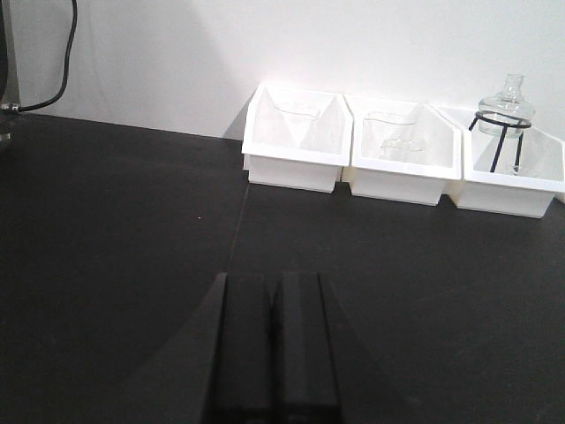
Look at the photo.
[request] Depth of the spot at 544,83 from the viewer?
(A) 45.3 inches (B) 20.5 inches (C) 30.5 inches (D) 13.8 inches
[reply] C
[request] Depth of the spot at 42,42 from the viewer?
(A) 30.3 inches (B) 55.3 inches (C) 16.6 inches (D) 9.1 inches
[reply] A
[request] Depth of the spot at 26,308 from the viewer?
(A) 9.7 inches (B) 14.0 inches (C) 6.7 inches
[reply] B
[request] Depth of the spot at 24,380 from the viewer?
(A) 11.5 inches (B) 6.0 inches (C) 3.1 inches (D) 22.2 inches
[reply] A
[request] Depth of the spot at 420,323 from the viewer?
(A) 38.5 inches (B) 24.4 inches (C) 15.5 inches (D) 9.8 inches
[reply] C
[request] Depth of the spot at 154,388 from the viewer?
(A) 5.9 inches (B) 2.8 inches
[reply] B
